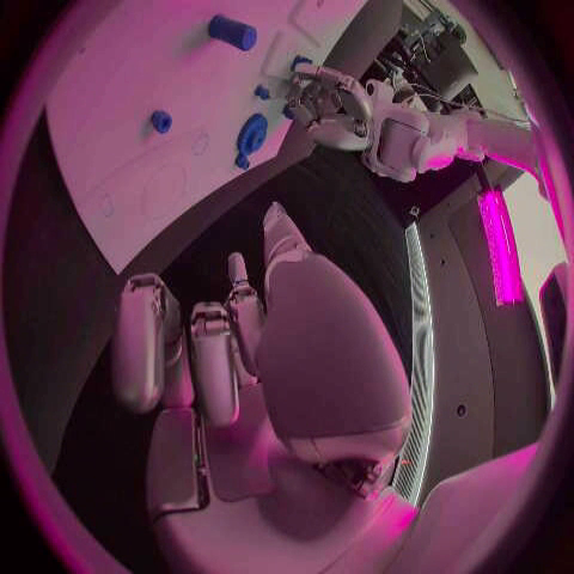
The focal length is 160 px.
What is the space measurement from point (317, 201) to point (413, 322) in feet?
4.756

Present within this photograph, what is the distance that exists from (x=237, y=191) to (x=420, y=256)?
100.12 inches

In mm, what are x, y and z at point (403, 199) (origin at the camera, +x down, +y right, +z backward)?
(-1143, 1979, -2048)

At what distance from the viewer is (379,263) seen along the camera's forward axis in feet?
4.516

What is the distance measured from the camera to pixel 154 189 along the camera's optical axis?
0.443 feet

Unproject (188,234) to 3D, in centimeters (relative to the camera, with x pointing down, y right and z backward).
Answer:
(-8.1, -18.3, -27.8)

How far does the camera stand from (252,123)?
191mm

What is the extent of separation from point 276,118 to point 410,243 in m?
2.702

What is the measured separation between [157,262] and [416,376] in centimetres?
185.8

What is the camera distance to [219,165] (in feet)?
0.712

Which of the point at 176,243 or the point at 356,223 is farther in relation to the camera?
the point at 356,223

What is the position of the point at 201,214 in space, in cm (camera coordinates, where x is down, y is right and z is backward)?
(-11.1, -15.5, -27.6)

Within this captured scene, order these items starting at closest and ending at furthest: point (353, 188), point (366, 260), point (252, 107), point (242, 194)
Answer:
point (252, 107) < point (242, 194) < point (366, 260) < point (353, 188)

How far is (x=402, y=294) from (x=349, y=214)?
0.891m

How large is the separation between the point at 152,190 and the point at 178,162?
40 mm

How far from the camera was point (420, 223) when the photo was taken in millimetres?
2000

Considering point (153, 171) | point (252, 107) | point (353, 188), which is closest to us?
point (153, 171)

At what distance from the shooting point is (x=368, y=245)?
1.377 metres

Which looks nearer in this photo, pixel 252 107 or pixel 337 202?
pixel 252 107

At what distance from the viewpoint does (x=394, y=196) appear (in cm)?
209.1

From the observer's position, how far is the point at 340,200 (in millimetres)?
1392

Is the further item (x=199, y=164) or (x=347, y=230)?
(x=347, y=230)

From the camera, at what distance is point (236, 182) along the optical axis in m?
0.313
